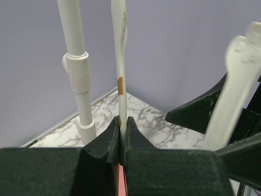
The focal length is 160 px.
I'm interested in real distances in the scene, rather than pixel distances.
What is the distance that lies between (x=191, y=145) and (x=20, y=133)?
0.70 meters

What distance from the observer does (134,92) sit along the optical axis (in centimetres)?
97.0

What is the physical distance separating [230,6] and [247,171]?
54.0 cm

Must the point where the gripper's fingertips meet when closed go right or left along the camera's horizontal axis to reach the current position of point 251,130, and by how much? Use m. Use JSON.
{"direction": "right", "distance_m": 0.144}

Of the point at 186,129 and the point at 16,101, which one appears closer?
the point at 16,101

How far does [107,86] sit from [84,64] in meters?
0.69

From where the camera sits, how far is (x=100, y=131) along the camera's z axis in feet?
2.37

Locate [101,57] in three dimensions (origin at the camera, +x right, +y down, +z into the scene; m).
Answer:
(-0.148, -0.210, 0.795)

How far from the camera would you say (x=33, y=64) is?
548 mm

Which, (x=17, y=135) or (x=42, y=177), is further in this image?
(x=17, y=135)

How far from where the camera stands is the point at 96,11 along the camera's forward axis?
65.2 centimetres

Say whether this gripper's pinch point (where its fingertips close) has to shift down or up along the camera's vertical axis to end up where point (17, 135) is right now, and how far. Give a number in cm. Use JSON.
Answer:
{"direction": "down", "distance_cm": 12.0}

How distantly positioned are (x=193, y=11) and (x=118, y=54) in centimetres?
57.1

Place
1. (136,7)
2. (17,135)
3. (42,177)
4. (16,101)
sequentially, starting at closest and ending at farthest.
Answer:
(42,177)
(16,101)
(17,135)
(136,7)

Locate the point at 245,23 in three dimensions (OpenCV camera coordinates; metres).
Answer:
(0.340, -0.230, 0.476)

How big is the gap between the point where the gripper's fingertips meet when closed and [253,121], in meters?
0.15

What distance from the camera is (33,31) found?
506 mm

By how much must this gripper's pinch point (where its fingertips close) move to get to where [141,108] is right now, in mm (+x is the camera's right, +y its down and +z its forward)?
(59, 28, 697)

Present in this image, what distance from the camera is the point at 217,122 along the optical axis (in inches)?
5.63

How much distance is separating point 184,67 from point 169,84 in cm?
12.6

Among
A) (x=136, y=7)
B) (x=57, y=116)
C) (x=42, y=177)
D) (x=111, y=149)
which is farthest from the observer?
(x=57, y=116)

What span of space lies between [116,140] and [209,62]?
612mm

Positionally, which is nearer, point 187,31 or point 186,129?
point 187,31

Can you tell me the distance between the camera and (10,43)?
0.47 m

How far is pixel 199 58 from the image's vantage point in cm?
61.6

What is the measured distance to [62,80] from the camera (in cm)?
66.9

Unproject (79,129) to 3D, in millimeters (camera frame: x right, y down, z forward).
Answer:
(-110, 61, 333)
